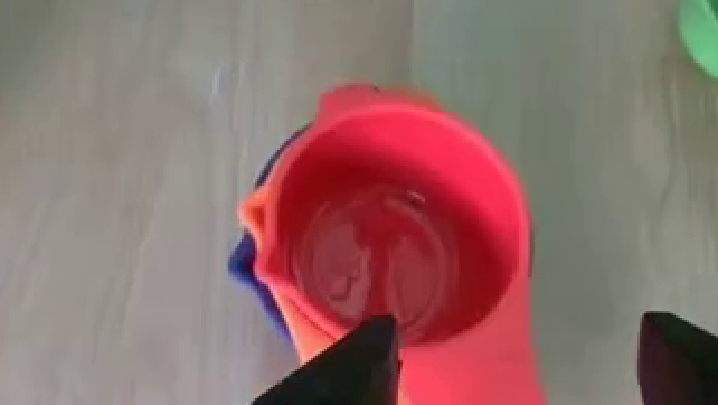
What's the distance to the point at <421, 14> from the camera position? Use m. Maybe 0.307 metres.
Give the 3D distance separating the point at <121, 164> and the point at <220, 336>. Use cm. approx 7.3 centimetres
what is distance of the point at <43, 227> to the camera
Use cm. 26.1 centimetres.
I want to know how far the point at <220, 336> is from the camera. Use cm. Close to 25.0 centimetres.
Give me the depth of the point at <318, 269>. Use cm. The point at <318, 269> sits about 21.0 centimetres away.
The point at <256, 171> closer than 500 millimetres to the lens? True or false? true
